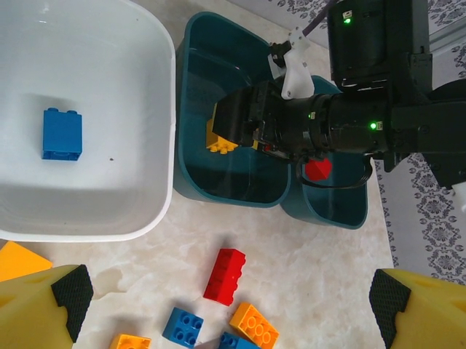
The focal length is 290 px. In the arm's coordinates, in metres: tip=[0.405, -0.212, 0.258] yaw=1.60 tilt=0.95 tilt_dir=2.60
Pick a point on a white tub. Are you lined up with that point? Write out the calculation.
White tub: at (164, 146)
Where the gripper would land if lowered straight down: (81, 269)
Error right in the image ~ 0.051 m
Error up in the image ~ 0.122 m
Image right, in the arm's axes = (cos(yaw), sin(yaw)) = (cos(1.60), sin(1.60)) = (-0.029, 1.000)
Image up, in the arm's axes = (-sin(yaw), cos(yaw)) = (-1.000, -0.029)
Move = error right * image right + error up * image up = 0.051 * (-0.029, 1.000) + 0.122 * (-1.000, -0.029) = (-0.123, 0.047) m
Goal = tip + move = (0.405, -0.212) + (-0.123, 0.047) = (0.282, -0.165) m
Distance to move = sqrt((-0.123)**2 + 0.047**2) = 0.132 m
Lined up (within 0.02 m)? 0.132 >= 0.02, so no
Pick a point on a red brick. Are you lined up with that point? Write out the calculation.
Red brick: at (225, 275)
Where the gripper would land if lowered straight down: (81, 269)
Error right in the image ~ 0.150 m
Error up in the image ~ -0.006 m
Image right, in the arm's axes = (cos(yaw), sin(yaw)) = (cos(1.60), sin(1.60)) = (-0.029, 1.000)
Image up, in the arm's axes = (-sin(yaw), cos(yaw)) = (-1.000, -0.029)
Move = error right * image right + error up * image up = 0.150 * (-0.029, 1.000) + (-0.006) * (-1.000, -0.029) = (0.002, 0.150) m
Goal = tip + move = (0.405, -0.212) + (0.002, 0.150) = (0.407, -0.062) m
Distance to move = sqrt(0.002**2 + 0.150**2) = 0.150 m
Lined up (within 0.02 m)? 0.150 >= 0.02, so no
